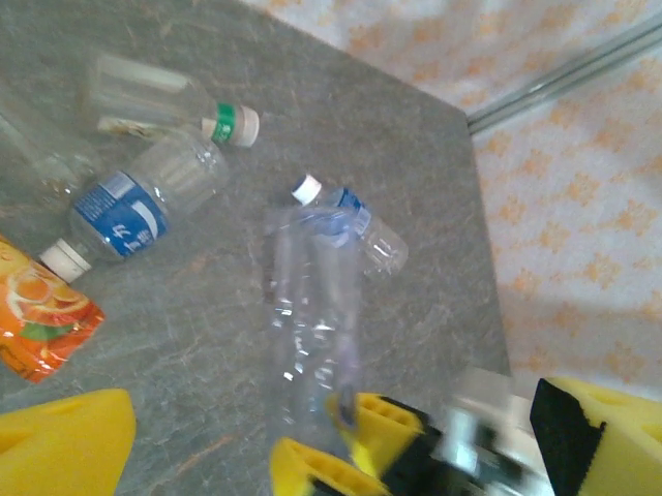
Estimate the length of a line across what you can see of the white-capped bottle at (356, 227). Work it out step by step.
True size ≈ 16.1 cm
Edge pixels: (307, 174), (398, 271)
Apparent size = √((398 − 307)² + (271 − 174)²) = 133 px
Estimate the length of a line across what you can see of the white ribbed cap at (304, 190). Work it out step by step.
True size ≈ 3.0 cm
Edge pixels: (296, 199), (315, 180)
Apparent size = √((315 − 296)² + (199 − 180)²) = 27 px
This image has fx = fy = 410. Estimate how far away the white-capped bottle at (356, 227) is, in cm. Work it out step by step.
Distance = focal length × true size / apparent size = 410 × 16.1 / 133 = 49.6 cm
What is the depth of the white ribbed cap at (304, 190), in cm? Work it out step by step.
Distance = focal length × true size / apparent size = 410 × 3.0 / 27 = 45.6 cm
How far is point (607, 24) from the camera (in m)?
0.612
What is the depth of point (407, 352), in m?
0.558
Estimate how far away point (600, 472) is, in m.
0.070
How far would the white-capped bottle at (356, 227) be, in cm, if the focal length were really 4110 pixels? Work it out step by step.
Distance = focal length × true size / apparent size = 4110 × 16.1 / 133 = 497.5 cm
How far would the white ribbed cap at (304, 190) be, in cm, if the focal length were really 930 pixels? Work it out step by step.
Distance = focal length × true size / apparent size = 930 × 3.0 / 27 = 103.3 cm
